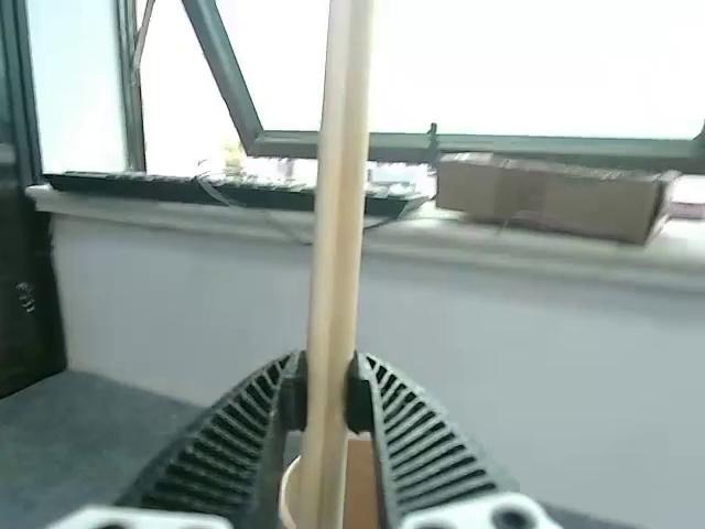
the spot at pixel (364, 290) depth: 50.0 cm
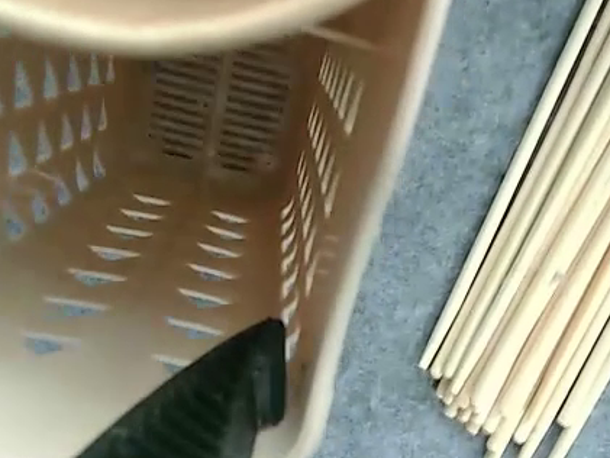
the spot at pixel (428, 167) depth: 24.5 cm
